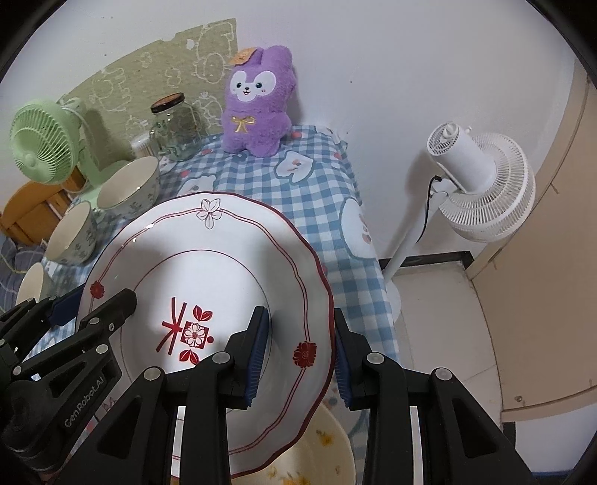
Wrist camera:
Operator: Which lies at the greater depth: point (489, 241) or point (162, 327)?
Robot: Point (489, 241)
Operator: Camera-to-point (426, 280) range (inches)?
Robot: 40.4 inches
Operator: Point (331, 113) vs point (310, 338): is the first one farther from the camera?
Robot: Yep
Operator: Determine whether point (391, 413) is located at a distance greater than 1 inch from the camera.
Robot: Yep
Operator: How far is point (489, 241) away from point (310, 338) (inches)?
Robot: 20.0 inches
